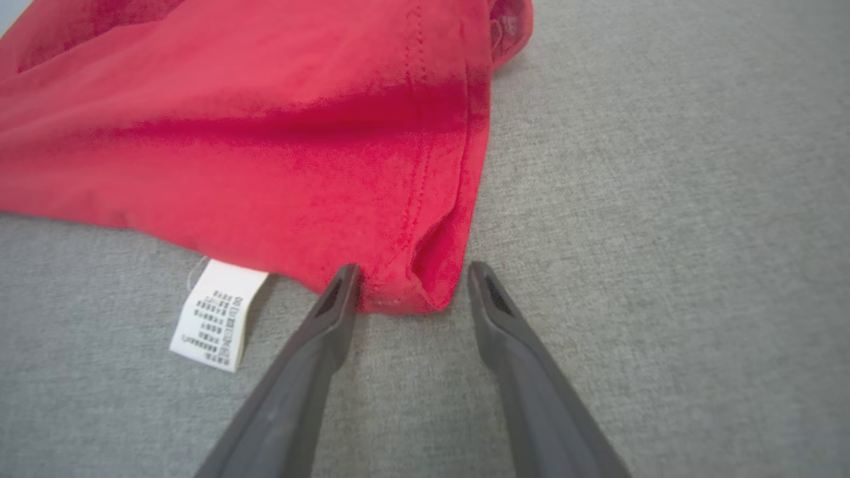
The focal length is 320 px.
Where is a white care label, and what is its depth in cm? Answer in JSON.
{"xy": [208, 340], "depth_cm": 10.6}
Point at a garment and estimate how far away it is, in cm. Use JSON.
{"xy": [257, 128], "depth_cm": 13.7}
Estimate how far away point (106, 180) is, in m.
0.141
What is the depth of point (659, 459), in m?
0.078
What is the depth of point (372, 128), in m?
0.133
